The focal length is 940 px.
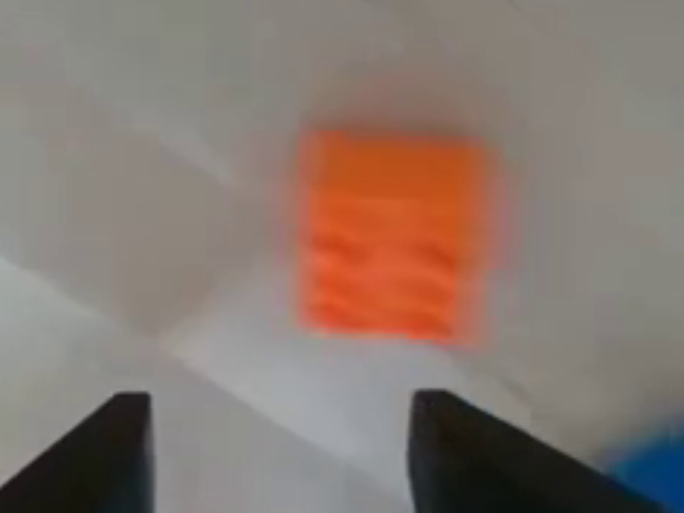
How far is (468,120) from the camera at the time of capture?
174mm

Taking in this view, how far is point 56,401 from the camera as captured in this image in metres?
0.232

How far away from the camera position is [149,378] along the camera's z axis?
0.224 metres

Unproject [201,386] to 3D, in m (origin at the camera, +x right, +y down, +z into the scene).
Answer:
(-0.035, 0.032, 0.225)

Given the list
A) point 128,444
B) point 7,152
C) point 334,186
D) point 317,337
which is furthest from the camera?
point 317,337

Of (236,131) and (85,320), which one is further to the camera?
(85,320)

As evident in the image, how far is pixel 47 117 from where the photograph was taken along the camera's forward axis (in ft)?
0.578

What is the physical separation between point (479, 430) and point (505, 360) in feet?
0.398

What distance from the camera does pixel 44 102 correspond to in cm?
17.4

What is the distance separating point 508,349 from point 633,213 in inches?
1.66

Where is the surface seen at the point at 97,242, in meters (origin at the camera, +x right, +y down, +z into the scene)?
(-0.053, -0.003, 0.196)

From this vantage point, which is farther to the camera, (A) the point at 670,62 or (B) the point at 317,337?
(B) the point at 317,337

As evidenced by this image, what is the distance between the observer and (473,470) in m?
0.093

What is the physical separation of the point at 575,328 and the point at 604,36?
0.067 metres

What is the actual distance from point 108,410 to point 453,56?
3.80 inches

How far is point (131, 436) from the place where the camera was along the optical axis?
87mm

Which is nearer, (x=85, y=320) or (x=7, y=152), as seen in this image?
(x=7, y=152)

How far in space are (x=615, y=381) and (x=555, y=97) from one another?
75 millimetres

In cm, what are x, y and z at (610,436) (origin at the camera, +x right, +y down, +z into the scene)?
(6.1, 4.2, 22.7)

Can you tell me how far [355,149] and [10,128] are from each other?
68 millimetres

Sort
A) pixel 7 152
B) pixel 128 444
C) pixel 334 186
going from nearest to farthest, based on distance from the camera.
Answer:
pixel 128 444 < pixel 334 186 < pixel 7 152

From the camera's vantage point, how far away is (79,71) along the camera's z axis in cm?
16.9

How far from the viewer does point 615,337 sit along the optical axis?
8.13 inches
